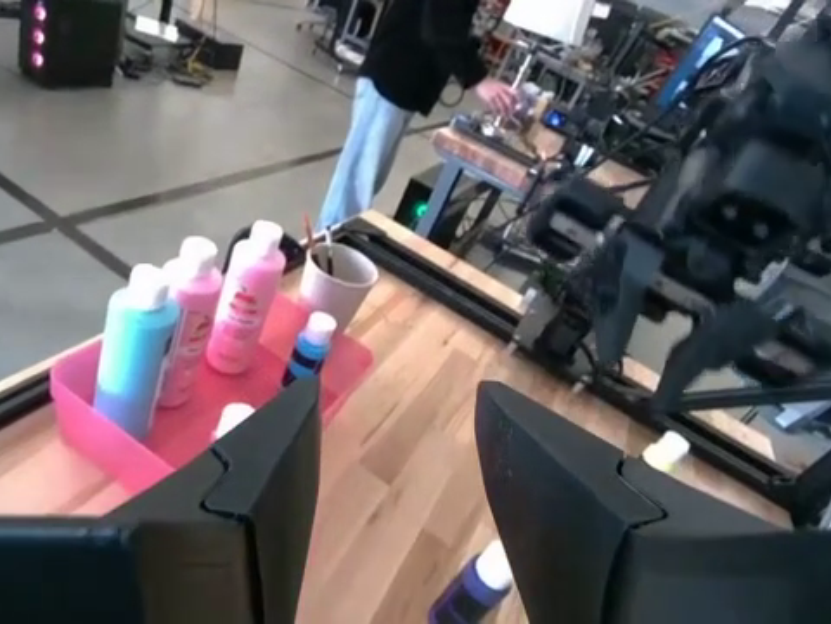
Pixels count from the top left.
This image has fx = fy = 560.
Tell me if the beige cup would slide into a 3.8 cm opening without touching the sides. True or false?
false

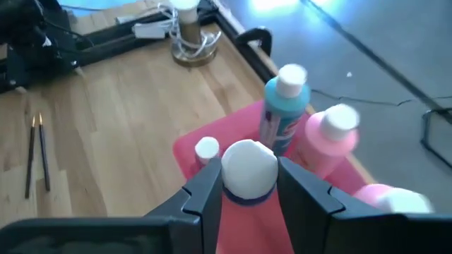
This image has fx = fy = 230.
Tell me if the white cap near (340, 123) would slide into a 8.4 cm opening without touching the sides. True or false?
true

